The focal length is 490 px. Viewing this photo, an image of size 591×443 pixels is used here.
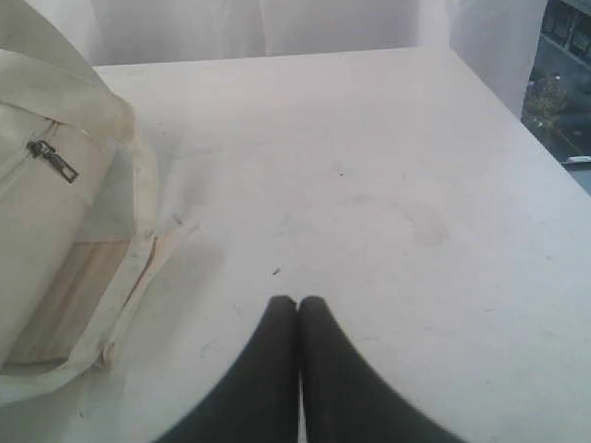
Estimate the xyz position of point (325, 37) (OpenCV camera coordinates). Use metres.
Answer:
(0.043, -0.265, 0.698)

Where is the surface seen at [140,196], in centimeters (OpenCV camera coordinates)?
(-12.6, -2.1, 39.6)

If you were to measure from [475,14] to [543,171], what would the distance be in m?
0.330

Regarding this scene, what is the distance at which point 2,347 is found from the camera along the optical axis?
0.262m

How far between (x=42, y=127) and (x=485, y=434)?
0.987 ft

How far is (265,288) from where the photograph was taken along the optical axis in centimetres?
33.8

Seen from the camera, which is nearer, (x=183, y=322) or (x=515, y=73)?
(x=183, y=322)

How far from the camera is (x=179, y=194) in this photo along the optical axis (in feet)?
1.415

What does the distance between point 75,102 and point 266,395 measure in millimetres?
290

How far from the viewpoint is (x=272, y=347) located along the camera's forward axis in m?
0.092

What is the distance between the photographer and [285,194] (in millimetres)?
423

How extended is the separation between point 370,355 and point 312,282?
6.8 centimetres

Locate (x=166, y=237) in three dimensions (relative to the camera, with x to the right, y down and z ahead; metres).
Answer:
(-0.101, 0.013, 0.383)

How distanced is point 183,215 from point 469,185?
24.4cm

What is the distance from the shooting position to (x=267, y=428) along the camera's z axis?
0.067 metres

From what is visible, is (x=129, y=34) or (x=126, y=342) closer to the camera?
(x=126, y=342)

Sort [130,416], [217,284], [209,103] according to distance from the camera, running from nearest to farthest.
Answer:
1. [130,416]
2. [217,284]
3. [209,103]

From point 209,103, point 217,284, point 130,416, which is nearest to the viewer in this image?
point 130,416

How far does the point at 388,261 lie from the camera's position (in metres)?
0.353

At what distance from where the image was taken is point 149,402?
275 mm

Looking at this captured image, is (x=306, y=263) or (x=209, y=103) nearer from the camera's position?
(x=306, y=263)

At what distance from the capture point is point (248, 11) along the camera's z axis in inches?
26.79

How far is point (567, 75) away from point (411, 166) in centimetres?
203.4
